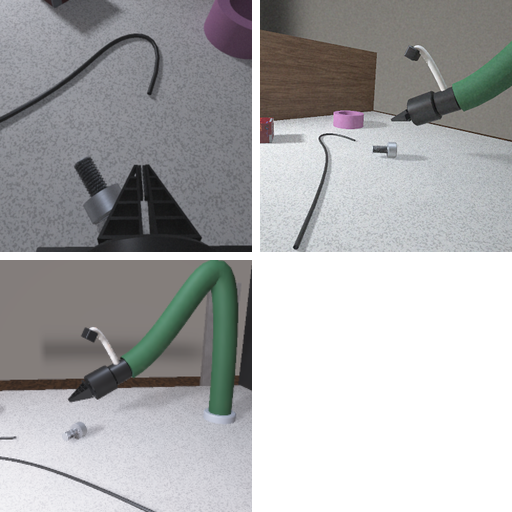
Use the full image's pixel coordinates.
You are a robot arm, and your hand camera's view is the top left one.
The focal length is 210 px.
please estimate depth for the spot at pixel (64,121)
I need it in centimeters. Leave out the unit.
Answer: 25.4
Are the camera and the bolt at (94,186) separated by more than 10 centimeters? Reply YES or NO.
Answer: YES.
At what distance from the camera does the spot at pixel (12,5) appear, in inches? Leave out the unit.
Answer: 13.3
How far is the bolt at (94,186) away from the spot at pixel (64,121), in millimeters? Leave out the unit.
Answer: 94
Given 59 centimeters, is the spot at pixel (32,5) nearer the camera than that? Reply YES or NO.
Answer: YES.
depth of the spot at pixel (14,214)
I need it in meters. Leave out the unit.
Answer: 0.205
